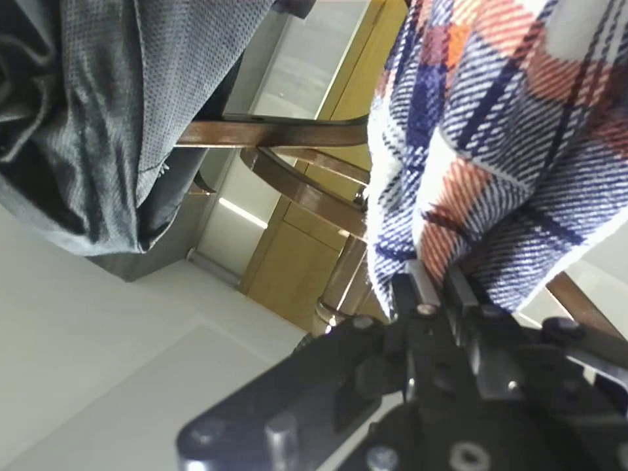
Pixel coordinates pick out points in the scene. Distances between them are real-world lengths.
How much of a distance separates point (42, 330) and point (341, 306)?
165.8 centimetres

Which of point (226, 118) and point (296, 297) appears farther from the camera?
point (296, 297)

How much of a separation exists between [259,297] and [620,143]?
8.315 feet

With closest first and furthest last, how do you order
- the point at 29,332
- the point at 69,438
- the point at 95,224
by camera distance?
the point at 95,224, the point at 69,438, the point at 29,332

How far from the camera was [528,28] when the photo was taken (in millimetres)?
118

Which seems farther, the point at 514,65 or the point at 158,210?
the point at 158,210

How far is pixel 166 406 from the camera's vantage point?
3.666 feet

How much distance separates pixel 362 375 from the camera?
0.367 feet

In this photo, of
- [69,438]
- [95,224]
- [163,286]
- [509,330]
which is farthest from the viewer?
[163,286]

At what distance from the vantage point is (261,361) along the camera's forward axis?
4.701ft

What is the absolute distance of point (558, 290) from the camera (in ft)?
1.050

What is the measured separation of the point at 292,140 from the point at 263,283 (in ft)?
7.485

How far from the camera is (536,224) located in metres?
0.140

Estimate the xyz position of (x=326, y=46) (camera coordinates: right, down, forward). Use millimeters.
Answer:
(68, -1003, 2379)

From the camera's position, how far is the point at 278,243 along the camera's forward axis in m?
2.524

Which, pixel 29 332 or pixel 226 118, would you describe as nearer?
pixel 226 118

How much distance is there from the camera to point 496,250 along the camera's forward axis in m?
0.148

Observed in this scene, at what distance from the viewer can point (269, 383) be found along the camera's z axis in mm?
100

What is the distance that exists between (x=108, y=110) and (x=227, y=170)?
2.454 meters

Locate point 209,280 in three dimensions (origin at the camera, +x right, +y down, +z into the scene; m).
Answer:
(-0.585, 0.253, 2.568)

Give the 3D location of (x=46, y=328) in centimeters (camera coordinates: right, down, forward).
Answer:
(-97.6, 34.2, 171.5)

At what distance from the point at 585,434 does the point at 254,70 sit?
8.439 feet

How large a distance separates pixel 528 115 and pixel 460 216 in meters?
0.036
